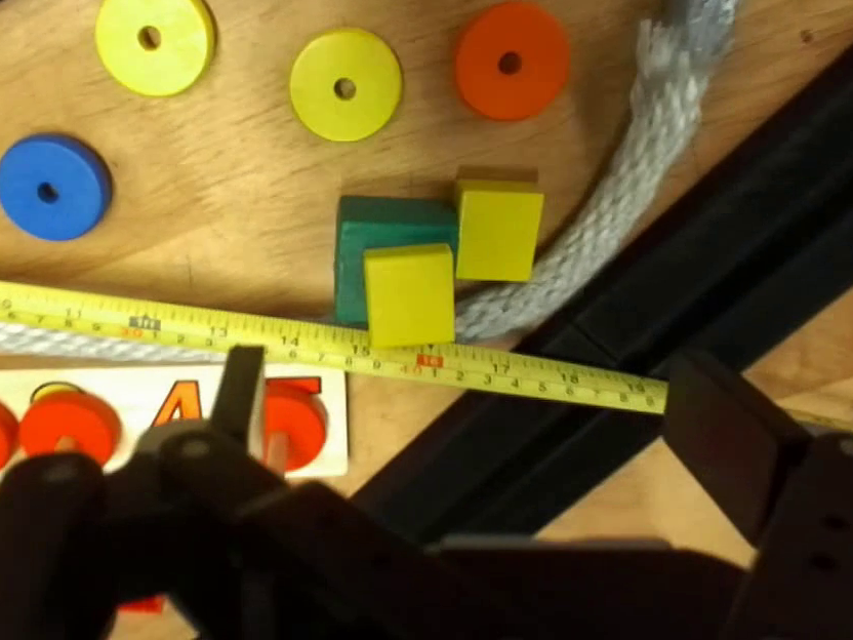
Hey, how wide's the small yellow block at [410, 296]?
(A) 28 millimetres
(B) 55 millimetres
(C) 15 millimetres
A
